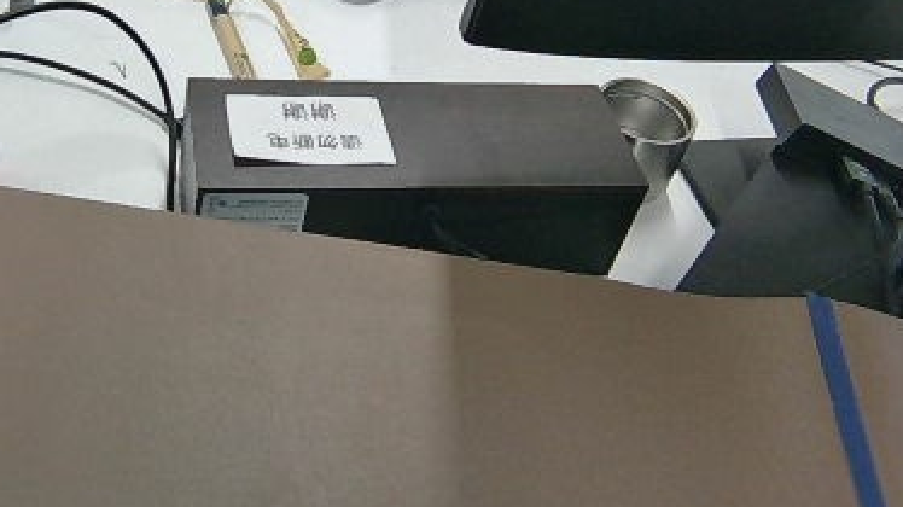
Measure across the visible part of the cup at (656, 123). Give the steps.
Actual span ≈ 5.7 cm
Edge pixels: (638, 80), (677, 171)
Span in the image = √((677 − 638)² + (171 − 80)²) = 99 px
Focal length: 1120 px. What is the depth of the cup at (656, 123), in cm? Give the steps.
Depth = focal length × actual span ÷ span in the image = 1120 × 5.7 ÷ 99 = 64.5 cm
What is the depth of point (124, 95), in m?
0.651
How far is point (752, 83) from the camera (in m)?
0.748
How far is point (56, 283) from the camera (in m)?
0.413
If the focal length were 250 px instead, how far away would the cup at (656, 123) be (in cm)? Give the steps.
Depth = focal length × actual span ÷ span in the image = 250 × 5.7 ÷ 99 = 14.4 cm
